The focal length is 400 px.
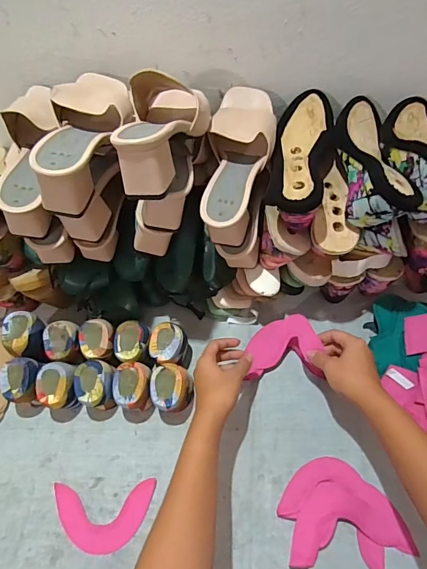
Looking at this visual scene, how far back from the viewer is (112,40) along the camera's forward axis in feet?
1.692

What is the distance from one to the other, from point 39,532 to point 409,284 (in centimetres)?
63.9

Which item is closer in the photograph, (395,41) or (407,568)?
(407,568)

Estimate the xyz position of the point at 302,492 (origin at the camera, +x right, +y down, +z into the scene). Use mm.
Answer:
(113, 263, 499)

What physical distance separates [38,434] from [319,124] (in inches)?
23.52

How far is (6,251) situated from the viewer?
526mm

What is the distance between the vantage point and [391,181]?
1.459 ft

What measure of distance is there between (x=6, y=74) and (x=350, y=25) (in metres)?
0.467

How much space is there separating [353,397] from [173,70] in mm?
487

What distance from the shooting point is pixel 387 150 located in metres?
0.533

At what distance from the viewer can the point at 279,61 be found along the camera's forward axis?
543 mm

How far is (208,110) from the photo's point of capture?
47.3cm

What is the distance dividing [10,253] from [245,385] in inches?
14.84

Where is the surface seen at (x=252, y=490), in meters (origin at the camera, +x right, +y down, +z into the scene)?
(0.050, 0.267, 0.512)

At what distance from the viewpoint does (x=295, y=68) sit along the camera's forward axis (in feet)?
1.801

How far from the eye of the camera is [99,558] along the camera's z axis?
47.7 cm

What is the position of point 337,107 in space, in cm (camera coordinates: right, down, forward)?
(18.5, -26.3, 58.7)

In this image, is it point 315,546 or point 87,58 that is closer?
point 315,546

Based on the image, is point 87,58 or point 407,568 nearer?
point 407,568

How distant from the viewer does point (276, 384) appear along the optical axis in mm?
588

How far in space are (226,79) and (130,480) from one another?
1.867 feet
